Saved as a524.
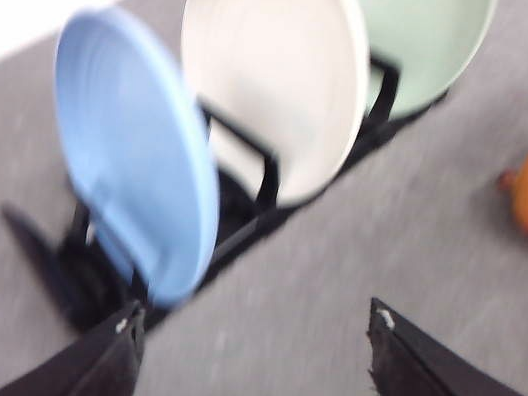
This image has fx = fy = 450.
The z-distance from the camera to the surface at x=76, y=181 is thirty-seven centimetres.
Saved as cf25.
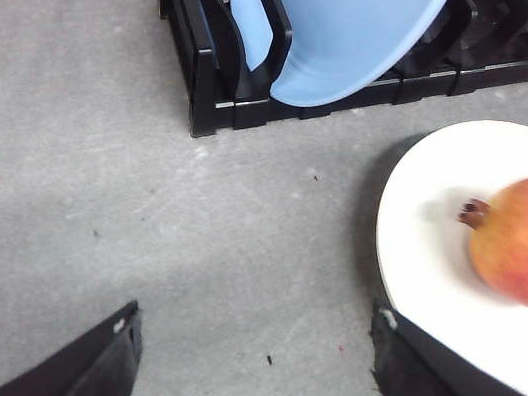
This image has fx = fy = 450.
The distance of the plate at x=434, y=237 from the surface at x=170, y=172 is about eighteen centimetres.
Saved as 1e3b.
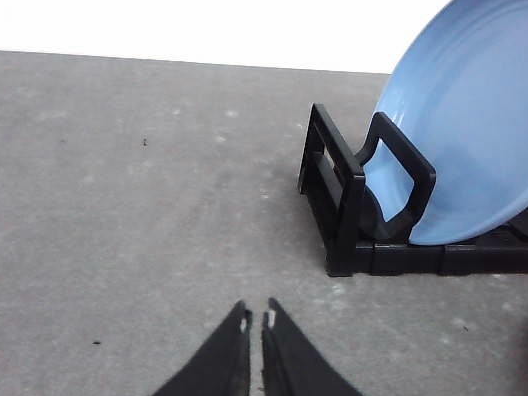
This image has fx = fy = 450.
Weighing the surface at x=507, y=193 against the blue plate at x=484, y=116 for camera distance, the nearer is the surface at x=507, y=193.
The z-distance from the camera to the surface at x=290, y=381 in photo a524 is thirty-two centimetres.
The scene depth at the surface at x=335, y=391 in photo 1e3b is eight centimetres.
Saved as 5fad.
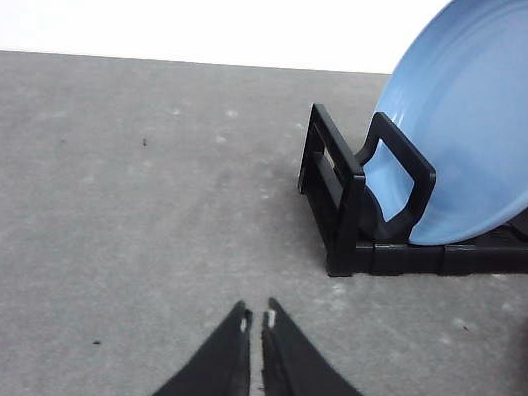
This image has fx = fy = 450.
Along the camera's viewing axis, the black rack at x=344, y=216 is thirty centimetres out.
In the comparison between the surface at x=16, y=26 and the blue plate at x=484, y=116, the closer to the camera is the blue plate at x=484, y=116.
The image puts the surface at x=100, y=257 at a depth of thirty-one centimetres.
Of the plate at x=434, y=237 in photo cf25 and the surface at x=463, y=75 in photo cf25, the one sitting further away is the surface at x=463, y=75 in photo cf25.
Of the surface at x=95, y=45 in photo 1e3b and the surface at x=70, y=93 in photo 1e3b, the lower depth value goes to the surface at x=70, y=93 in photo 1e3b.
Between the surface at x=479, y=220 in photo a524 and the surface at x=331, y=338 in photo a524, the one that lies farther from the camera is the surface at x=479, y=220 in photo a524.
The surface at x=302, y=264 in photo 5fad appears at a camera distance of thirty-two centimetres.
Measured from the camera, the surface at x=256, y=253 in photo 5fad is thirty-three centimetres away.
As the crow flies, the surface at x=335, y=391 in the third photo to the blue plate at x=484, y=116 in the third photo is thirty centimetres.
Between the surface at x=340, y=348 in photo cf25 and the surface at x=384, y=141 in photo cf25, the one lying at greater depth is the surface at x=384, y=141 in photo cf25.
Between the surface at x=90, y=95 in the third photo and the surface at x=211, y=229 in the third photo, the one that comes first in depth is the surface at x=211, y=229 in the third photo.
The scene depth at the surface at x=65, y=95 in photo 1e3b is fifty-four centimetres.
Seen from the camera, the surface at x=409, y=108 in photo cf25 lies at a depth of thirty-six centimetres.
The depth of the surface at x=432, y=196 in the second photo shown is thirty-two centimetres.
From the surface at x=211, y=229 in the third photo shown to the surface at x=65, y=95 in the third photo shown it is thirty-one centimetres.
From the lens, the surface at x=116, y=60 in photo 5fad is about sixty-seven centimetres away.
